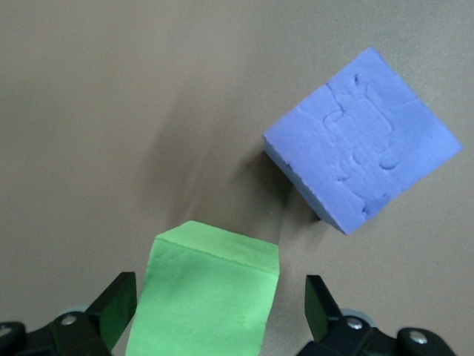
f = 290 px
the purple block @ 358,142 vs the green block @ 209,285 gripper proximity	the green block
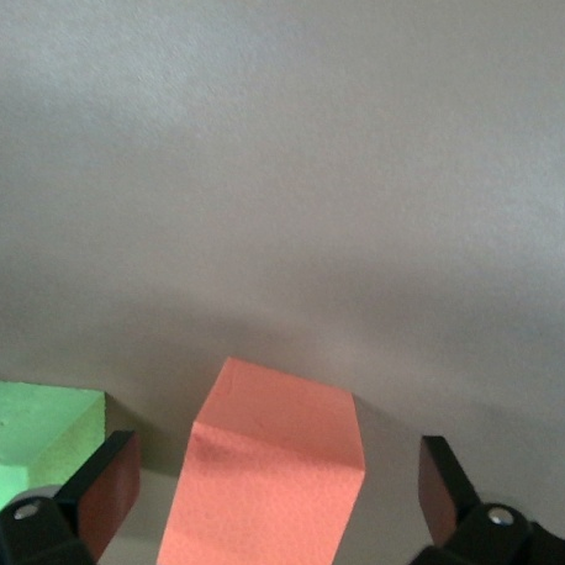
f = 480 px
the green block @ 3,439 vs the orange block @ 272,478 gripper proximity	the orange block
